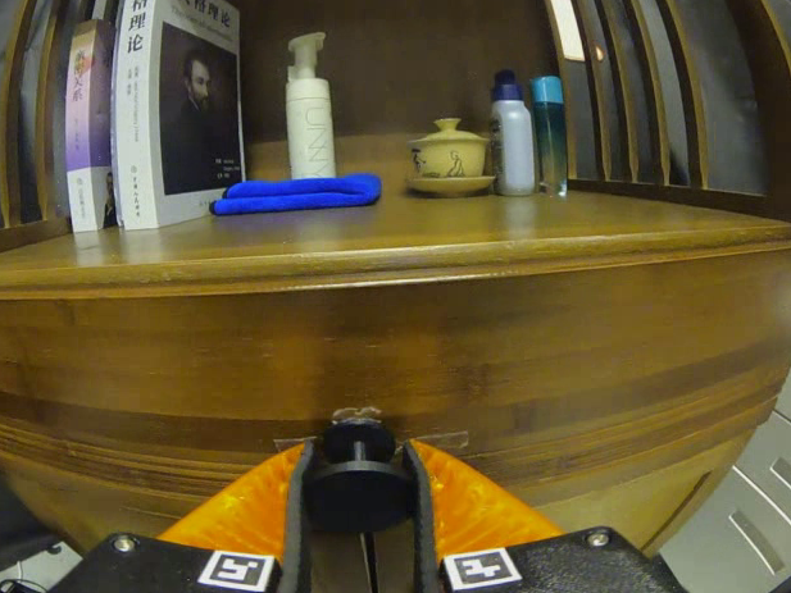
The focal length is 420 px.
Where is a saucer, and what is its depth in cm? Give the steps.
Position in the image: (432, 186)
Endpoints: (409, 186), (491, 185)
Size in the image = √((491 - 409)² + (186 - 185)²) = 82 px
True size ≈ 7.7 cm
Distance = focal length · true size / size in the image = 420 · 7.7 / 82 = 39.4 cm
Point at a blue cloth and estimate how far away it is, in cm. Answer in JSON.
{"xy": [353, 188], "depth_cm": 33.3}
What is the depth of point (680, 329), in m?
0.148
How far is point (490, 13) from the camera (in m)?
0.425
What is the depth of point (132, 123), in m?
0.267
